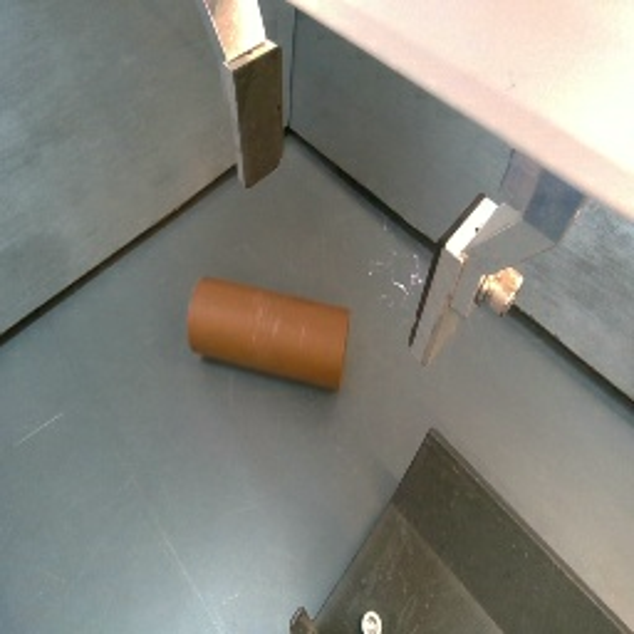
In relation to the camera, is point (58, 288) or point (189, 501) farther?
point (58, 288)

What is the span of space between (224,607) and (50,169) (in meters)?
0.259

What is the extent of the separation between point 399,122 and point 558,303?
164mm

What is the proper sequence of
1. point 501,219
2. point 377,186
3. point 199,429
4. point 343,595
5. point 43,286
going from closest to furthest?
1. point 501,219
2. point 343,595
3. point 199,429
4. point 43,286
5. point 377,186

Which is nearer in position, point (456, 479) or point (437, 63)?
point (437, 63)

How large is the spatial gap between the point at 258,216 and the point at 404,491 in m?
0.211

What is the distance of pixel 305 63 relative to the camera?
14.99 inches

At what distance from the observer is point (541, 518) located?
0.732 ft

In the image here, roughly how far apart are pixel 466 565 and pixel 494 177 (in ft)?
0.680

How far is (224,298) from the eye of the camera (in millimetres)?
247

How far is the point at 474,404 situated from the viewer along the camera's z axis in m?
0.257

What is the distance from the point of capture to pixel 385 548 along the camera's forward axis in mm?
209

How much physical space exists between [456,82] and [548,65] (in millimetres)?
14

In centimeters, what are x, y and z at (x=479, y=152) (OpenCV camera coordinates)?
(13.1, -9.7, 29.7)

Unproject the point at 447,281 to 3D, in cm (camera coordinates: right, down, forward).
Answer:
(4.1, -0.9, 11.6)

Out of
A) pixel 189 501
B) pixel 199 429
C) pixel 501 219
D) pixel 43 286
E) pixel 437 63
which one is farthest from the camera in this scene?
pixel 43 286

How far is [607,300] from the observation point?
0.837 feet

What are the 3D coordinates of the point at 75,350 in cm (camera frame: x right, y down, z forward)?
(-16.8, 1.7, 27.6)

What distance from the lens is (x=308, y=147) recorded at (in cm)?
38.7

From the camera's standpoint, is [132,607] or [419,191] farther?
[419,191]

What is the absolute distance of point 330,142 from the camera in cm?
36.5

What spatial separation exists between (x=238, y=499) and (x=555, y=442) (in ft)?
0.658

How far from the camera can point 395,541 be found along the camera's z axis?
0.693 feet
